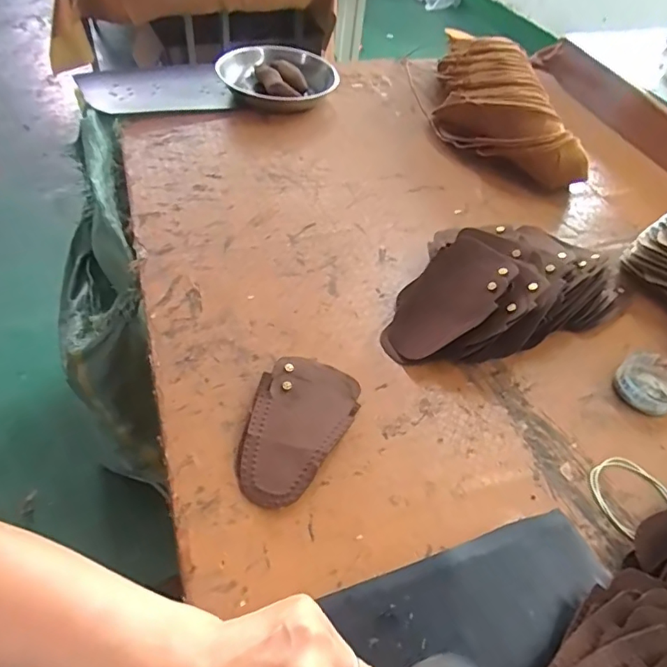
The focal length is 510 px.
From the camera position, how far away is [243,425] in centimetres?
46.0

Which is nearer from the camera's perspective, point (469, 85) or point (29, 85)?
point (469, 85)

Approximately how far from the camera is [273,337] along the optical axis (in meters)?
0.534

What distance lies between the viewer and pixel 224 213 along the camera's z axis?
665mm

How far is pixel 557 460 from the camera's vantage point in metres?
0.475

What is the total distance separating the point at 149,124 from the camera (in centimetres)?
77.6

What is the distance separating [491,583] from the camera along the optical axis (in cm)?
38.2

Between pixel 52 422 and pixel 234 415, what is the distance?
898 millimetres

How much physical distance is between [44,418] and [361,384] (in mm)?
980

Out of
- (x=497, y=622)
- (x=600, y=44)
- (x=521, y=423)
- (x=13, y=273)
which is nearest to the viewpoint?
(x=497, y=622)

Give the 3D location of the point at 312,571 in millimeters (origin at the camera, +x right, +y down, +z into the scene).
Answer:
(-16, 183, 391)

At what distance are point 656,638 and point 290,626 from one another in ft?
0.795

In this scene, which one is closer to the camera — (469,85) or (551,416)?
(551,416)

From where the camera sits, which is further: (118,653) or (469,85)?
(469,85)

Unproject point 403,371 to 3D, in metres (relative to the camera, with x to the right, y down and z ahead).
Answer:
(0.072, 0.039, 0.523)

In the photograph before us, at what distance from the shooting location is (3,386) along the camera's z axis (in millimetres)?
1247

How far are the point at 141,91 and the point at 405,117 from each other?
0.447 meters

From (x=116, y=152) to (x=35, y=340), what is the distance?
2.476 feet

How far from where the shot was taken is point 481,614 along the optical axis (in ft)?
1.212

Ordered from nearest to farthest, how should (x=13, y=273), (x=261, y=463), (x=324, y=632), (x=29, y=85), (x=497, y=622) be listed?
(x=324, y=632)
(x=497, y=622)
(x=261, y=463)
(x=13, y=273)
(x=29, y=85)

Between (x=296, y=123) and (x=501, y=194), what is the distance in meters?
0.358

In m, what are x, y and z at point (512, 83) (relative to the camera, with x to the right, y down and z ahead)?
(0.278, -0.388, 0.788)

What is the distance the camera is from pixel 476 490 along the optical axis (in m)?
0.448
